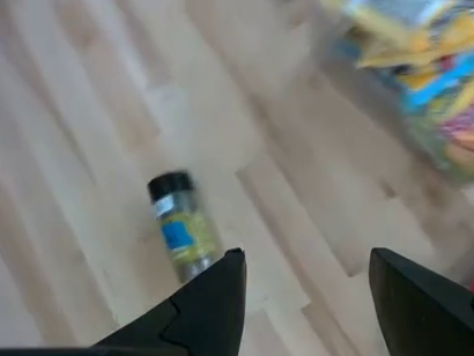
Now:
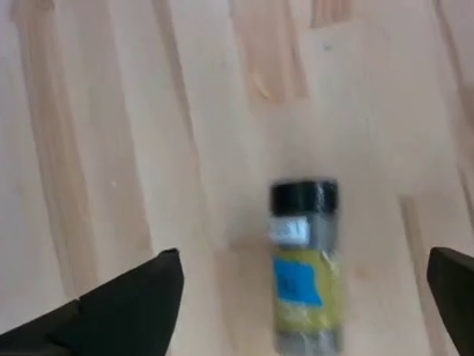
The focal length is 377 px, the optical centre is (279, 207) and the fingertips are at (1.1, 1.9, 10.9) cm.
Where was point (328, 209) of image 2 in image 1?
[185, 188]
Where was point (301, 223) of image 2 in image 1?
[169, 200]
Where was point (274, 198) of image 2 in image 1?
[151, 192]
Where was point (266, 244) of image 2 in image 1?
[156, 222]
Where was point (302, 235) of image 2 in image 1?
[171, 205]
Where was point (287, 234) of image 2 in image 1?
[163, 209]
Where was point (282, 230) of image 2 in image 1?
[160, 208]
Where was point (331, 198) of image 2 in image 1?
[185, 181]
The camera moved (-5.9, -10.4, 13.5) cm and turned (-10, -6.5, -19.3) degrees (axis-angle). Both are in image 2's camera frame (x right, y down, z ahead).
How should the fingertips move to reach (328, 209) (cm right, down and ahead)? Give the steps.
Same point in image 1: (185, 188)
Lens distortion: small
Without the rotation = (185, 188) rotated by (10, 6.5, 19.3) degrees = (249, 99)
Shift in y = 99 - 209 = -110 px
Pixels from centre = 99 - 207 = -108 px
Depth = (focal length · move down - pixels from centre · move ahead) / shift = (377 · (-10.4) - (-108) · 13.5) / (-110) = (-3920.8 - (-1458)) / (-110) = -2462.8 / (-110) = 22.4 cm
Right of the camera = (x - centre x) · depth / focal length = (328 - 279) · 22.4 / 377 = 2.9 cm
Down from the camera = (y - centre y) · depth / focal length = (209 - 207) · 22.4 / 377 = 0.1 cm
From the fingertips = (right, down, depth) - fingertips = (2.9, 0.1, 22.4) - (1.1, 1.9, 10.9) = (1.8, -1.8, 11.5) cm
Between the fingers? no
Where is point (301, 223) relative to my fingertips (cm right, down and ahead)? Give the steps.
Same point in image 1: (169, 200)
Lens distortion: small
Without the rotation = (169, 200) rotated by (10, 6.5, 19.3) degrees = (231, 106)
Shift in y = 106 - 223 = -117 px
Pixels from centre = 106 - 207 = -101 px
Depth = (focal length · move down - pixels from centre · move ahead) / shift = (377 · (-10.4) - (-101) · 13.5) / (-117) = (-3920.8 - (-1363.5)) / (-117) = -2557.3 / (-117) = 21.9 cm
Right of the camera = (x - centre x) · depth / focal length = (301 - 279) · 21.9 / 377 = 1.3 cm
Down from the camera = (y - centre y) · depth / focal length = (223 - 207) · 21.9 / 377 = 0.9 cm
From the fingertips = (right, down, depth) - fingertips = (1.3, 0.9, 21.9) - (1.1, 1.9, 10.9) = (0.2, -1.0, 11.0) cm
Between the fingers? no
